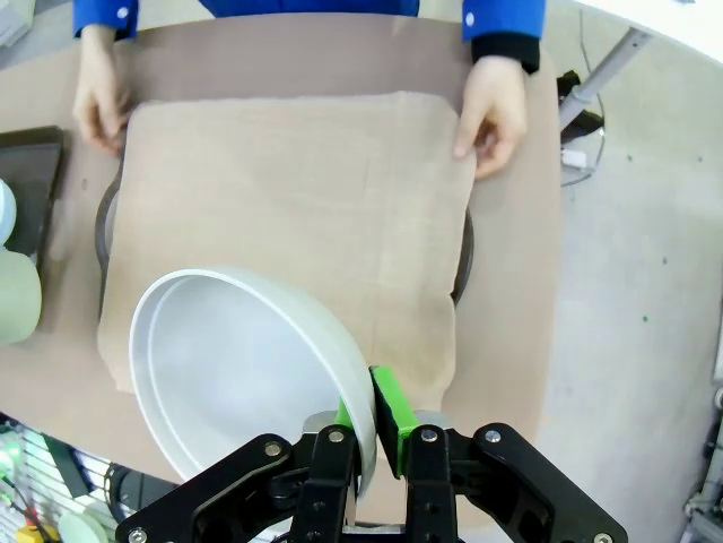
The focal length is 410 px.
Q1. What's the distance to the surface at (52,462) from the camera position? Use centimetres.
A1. Somewhere near 57.6 centimetres.

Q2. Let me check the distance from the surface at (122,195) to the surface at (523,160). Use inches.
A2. About 18.1 inches, straight-line.

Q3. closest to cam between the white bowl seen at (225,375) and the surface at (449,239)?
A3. The white bowl seen at (225,375) is closer.

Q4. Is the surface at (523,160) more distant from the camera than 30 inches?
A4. No.

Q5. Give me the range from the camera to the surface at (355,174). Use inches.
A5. It's about 16.4 inches away.

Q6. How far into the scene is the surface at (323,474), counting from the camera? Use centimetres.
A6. Somewhere near 10.0 centimetres.

